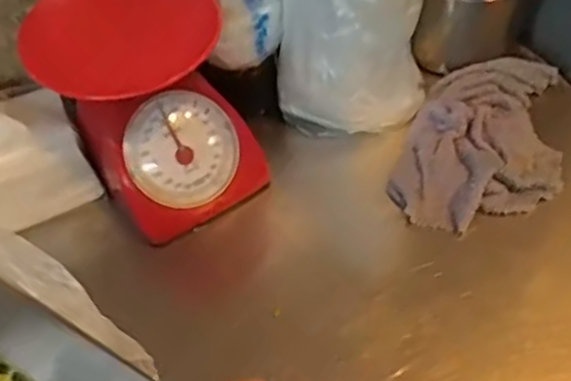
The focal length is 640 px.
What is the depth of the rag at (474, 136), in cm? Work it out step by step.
Opposite edges: (463, 67), (463, 234)
Actual size ≈ 17.1 cm
Apparent size = 234 - 67 = 167 px
Distance from the camera = focal length × actual size / apparent size = 640 × 17.1 / 167 = 65.5 cm
